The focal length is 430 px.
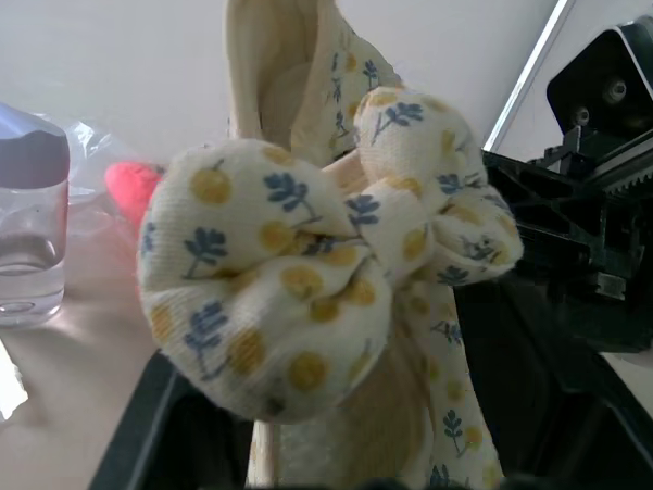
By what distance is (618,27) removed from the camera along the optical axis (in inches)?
5.35

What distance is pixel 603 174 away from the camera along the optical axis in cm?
12.3

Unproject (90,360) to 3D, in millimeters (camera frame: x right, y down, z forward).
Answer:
(-141, 69, 250)

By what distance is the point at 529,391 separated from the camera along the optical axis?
0.225 ft

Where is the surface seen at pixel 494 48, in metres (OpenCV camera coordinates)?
(0.296, -0.347, 0.748)

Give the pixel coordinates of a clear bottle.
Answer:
(23, 220)

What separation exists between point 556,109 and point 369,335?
0.486 feet

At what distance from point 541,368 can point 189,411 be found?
0.054 meters

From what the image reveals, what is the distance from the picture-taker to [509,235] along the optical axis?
0.070m

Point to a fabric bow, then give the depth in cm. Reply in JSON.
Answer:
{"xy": [304, 284], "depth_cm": 5.7}

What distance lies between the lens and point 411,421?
8.9 cm

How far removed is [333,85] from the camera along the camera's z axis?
0.113m

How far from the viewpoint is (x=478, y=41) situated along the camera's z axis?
72.8cm

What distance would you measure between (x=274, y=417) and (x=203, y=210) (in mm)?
29

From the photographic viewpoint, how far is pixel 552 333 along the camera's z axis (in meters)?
0.070

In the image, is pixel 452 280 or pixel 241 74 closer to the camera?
pixel 452 280

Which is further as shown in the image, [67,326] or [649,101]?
[67,326]

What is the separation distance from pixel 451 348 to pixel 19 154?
21.0cm

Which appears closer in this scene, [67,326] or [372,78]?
[372,78]
